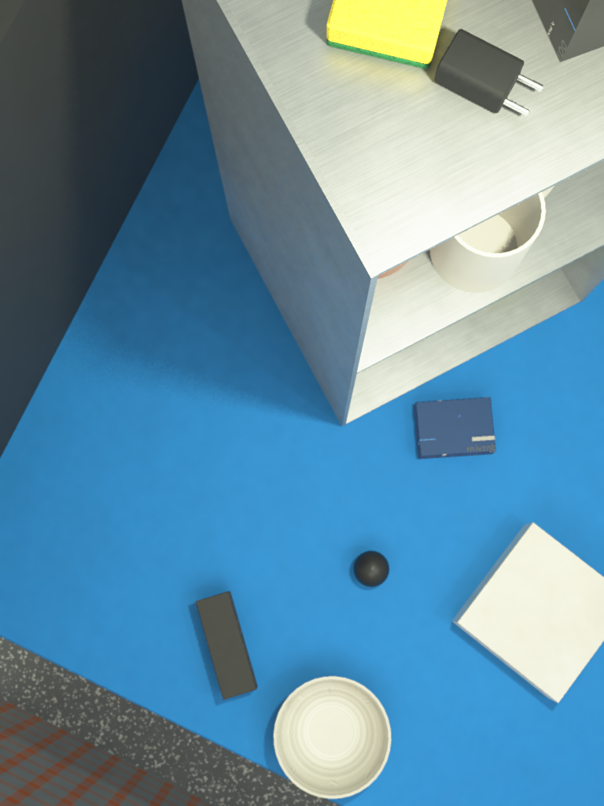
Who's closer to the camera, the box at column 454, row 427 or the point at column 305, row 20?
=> The point at column 305, row 20 is closer.
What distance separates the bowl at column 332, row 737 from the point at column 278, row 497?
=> My estimate is 287 millimeters.
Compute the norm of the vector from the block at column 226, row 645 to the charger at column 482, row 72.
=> Best guess: 757 millimeters.
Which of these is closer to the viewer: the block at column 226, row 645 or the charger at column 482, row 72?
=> I'd say the charger.
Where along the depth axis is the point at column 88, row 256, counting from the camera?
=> Looks like 1255 millimeters.
